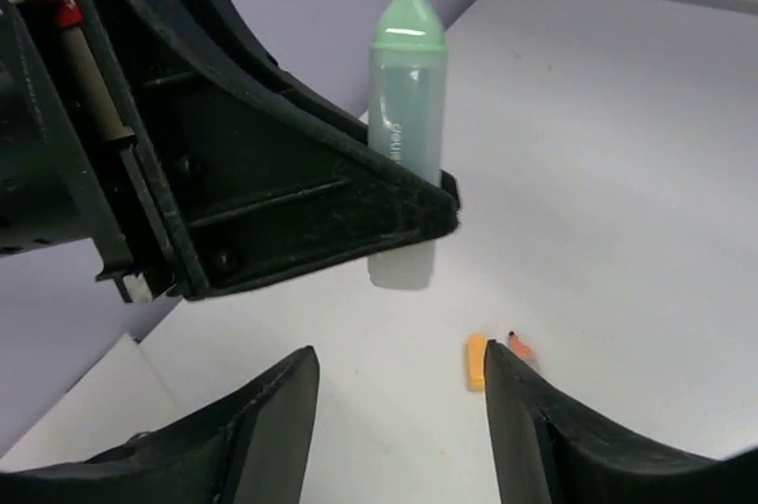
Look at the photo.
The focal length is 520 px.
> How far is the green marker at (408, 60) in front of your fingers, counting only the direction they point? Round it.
Roughly 0.06m.
